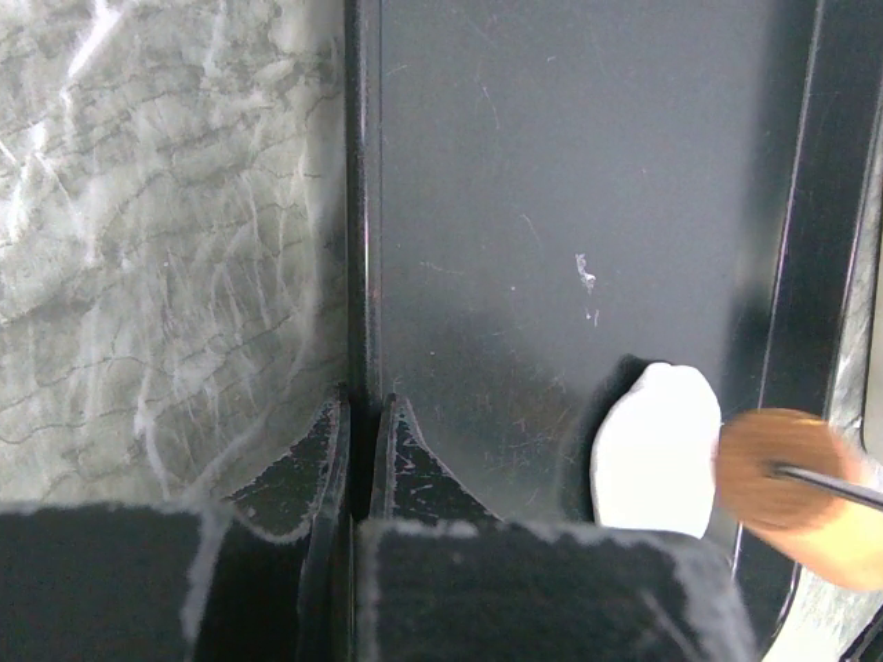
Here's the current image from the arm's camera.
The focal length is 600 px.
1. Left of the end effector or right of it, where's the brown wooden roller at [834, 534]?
Should be right.
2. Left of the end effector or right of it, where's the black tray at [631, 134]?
Should be right.
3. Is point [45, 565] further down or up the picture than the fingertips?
In the picture, point [45, 565] appears further down.
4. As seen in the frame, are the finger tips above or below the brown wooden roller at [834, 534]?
In the frame, the finger tips are above the brown wooden roller at [834, 534].
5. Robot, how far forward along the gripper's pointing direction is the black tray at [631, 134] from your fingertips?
Approximately 9.5 cm.
